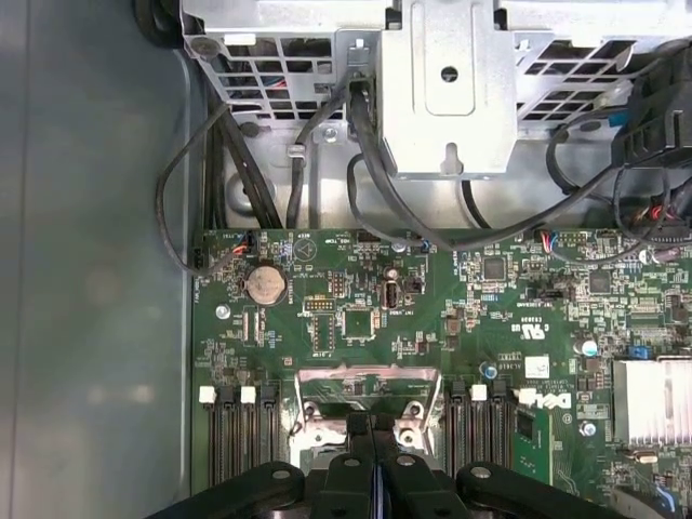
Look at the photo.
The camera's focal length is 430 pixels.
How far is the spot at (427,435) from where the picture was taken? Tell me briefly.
9 in.
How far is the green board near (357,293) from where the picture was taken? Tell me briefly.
9 in.
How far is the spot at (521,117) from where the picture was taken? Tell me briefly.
9 in.
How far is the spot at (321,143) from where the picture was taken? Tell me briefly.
10 in.
